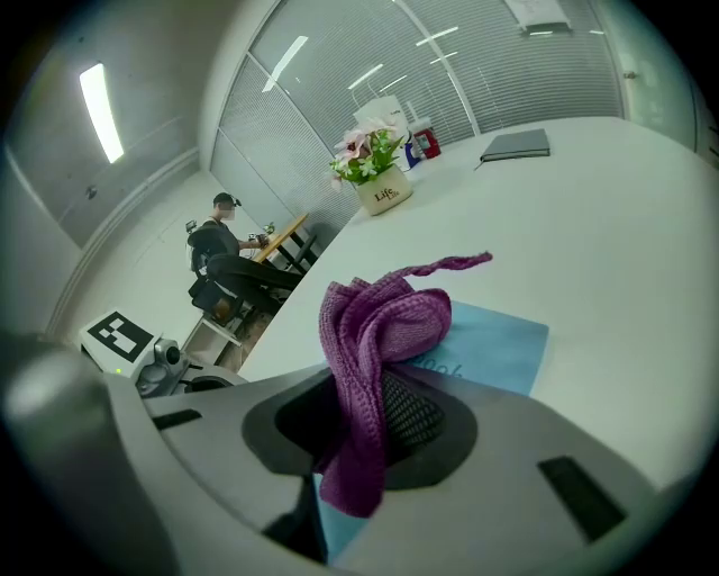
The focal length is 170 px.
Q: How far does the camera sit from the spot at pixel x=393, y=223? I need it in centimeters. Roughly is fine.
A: 31 cm
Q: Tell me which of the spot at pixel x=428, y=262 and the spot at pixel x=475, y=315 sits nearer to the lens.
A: the spot at pixel x=475, y=315
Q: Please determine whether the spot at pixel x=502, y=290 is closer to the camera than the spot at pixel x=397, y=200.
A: yes
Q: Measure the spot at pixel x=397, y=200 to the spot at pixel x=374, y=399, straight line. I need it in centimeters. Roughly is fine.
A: 38 cm
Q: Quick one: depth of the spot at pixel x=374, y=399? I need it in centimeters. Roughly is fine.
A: 9 cm
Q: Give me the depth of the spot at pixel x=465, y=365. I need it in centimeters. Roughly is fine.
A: 9 cm
